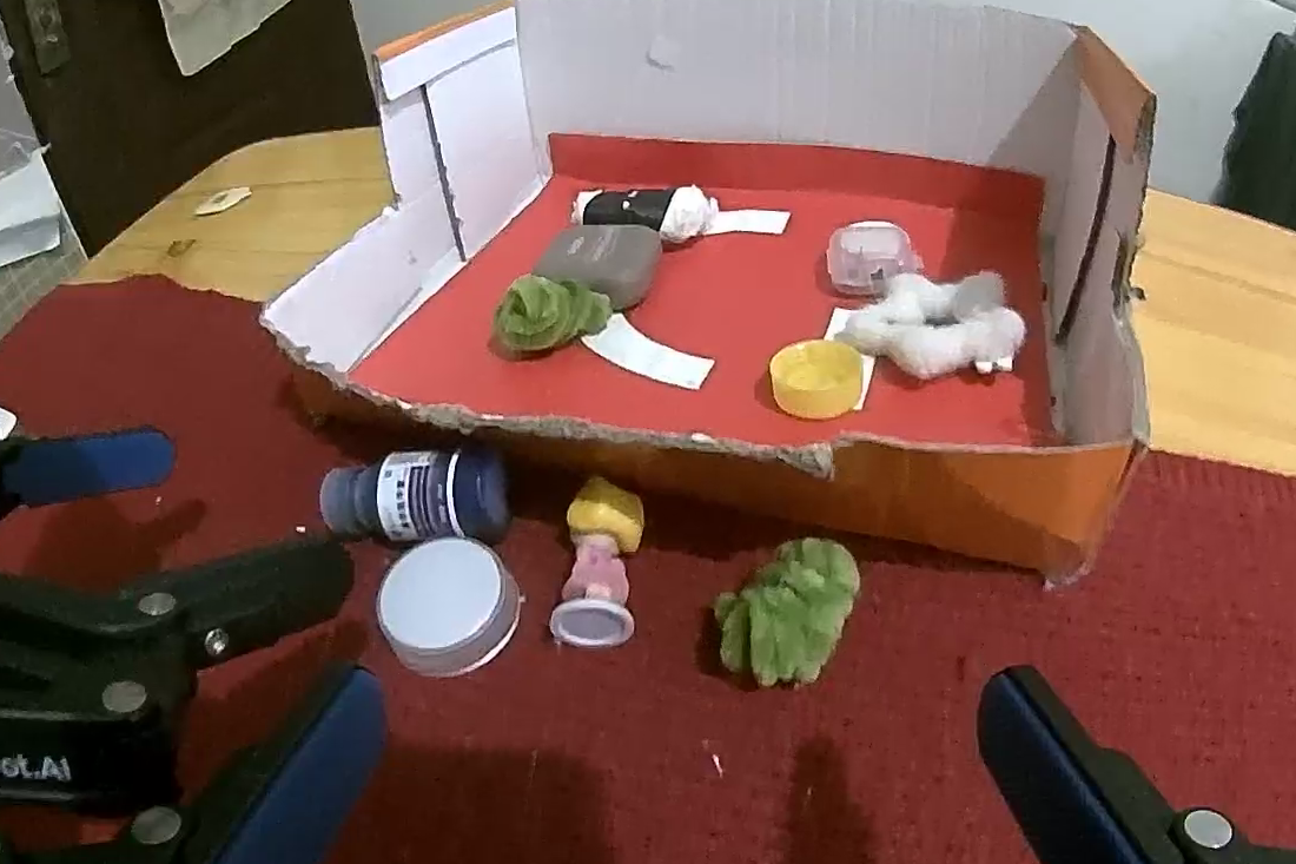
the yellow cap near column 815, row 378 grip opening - 1.3 in
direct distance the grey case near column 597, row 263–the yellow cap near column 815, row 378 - 4.0 in
